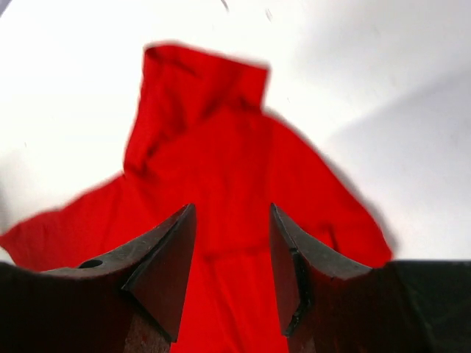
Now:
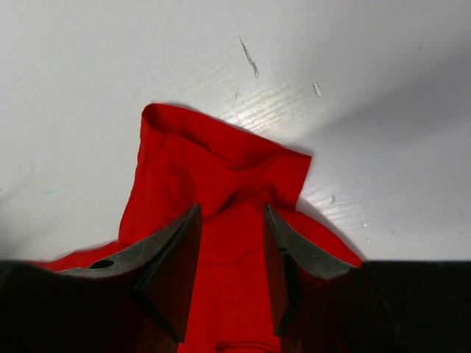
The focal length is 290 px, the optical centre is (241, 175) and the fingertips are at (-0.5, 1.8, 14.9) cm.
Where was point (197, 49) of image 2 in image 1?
out of view
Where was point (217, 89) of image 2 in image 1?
[198, 23]
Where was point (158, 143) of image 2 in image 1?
[156, 73]
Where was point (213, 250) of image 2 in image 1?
[198, 157]
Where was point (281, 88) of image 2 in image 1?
[244, 18]
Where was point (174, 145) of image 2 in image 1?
[168, 74]
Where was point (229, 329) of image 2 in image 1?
[215, 239]
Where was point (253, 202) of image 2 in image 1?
[227, 110]
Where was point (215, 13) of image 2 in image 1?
out of view
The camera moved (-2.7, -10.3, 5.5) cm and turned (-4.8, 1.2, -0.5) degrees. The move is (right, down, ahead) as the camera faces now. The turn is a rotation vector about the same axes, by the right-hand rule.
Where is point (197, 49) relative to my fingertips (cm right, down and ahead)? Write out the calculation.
Match in image 1: out of view, so can't triangulate
Depth ~ 19.9 cm
Right of the camera = (x - centre x) * depth / focal length = (197 - 241) * 19.9 / 290 = -3.0 cm
Down from the camera = (y - centre y) * depth / focal length = (49 - 175) * 19.9 / 290 = -8.6 cm
Offset = (right, down, depth) - fingertips = (-3.0, -8.6, 19.9) - (-0.5, 1.8, 14.9) = (-2.5, -10.4, 5.0) cm
Would the fingertips close on that exact spot? no
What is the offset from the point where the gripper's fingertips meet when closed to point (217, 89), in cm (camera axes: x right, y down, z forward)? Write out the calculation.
Match in image 1: (198, 23)
Lens distortion: small
With the camera's turn undone = (198, 23) rotated by (4.8, -1.2, 0.5) degrees = (191, -10)
Shift in y = -10 - 89 = -99 px
Pixels from centre = -10 - 175 = -185 px
Depth = (focal length * move down - pixels from centre * move ahead) / shift = (290 * (-10.3) - (-185) * 5.5) / (-99) = (-2987 - (-1017.5)) / (-99) = -1969.5 / (-99) = 19.9 cm
Right of the camera = (x - centre x) * depth / focal length = (217 - 241) * 19.9 / 290 = -1.6 cm
Down from the camera = (y - centre y) * depth / focal length = (89 - 175) * 19.9 / 290 = -5.9 cm
Offset = (right, down, depth) - fingertips = (-1.6, -5.9, 19.9) - (-0.5, 1.8, 14.9) = (-1.1, -7.7, 5.0) cm
Would the fingertips close on that exact spot? no
